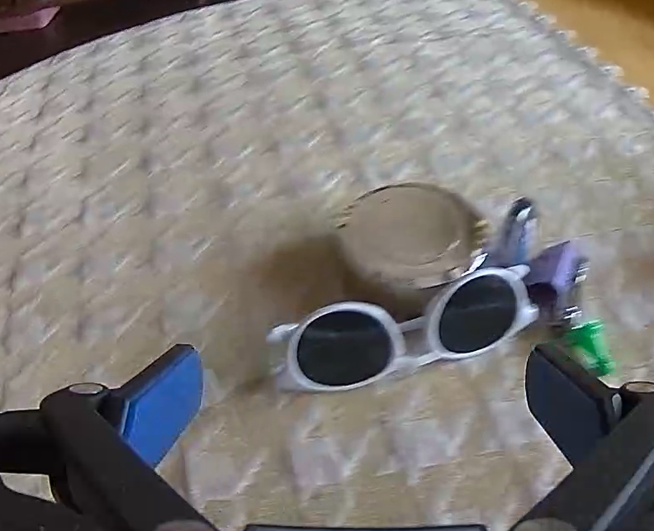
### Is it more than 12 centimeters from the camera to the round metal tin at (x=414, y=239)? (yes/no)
Yes

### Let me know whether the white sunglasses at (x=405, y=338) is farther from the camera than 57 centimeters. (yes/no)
No

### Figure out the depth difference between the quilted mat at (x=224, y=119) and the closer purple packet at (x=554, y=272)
14.0 centimeters

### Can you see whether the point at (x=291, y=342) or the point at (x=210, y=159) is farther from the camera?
The point at (x=210, y=159)

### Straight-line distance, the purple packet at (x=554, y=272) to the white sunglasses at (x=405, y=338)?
8.0 centimeters

